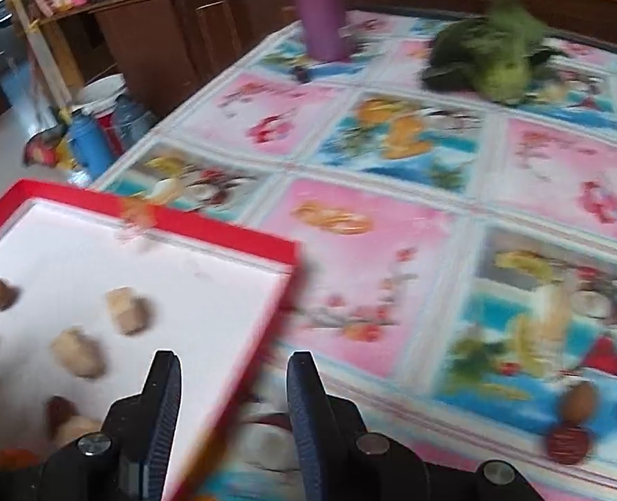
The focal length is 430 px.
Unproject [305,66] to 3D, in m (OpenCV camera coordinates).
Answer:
(0.002, -0.215, 0.469)

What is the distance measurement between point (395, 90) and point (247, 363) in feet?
1.043

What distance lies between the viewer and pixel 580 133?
0.325 metres

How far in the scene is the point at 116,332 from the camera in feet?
0.752

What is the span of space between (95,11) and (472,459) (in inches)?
69.76

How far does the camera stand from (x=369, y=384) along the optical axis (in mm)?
204

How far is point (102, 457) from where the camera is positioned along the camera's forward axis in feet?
0.218

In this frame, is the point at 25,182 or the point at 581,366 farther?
the point at 25,182

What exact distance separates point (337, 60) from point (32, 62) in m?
1.958

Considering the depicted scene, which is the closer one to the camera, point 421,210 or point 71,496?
point 71,496

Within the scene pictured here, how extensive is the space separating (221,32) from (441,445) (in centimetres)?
148.3

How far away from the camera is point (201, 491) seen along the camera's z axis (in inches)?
6.72

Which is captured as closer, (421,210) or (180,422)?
(180,422)

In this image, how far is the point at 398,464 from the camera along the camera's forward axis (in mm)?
75

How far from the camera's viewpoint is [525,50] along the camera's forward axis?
330 millimetres

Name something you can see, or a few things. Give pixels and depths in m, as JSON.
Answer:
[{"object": "patterned tablecloth", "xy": [550, 152], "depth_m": 0.310}]

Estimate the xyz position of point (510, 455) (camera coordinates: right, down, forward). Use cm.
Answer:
(9.9, 9.3, 16.7)

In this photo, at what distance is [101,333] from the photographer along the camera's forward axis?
0.229 meters
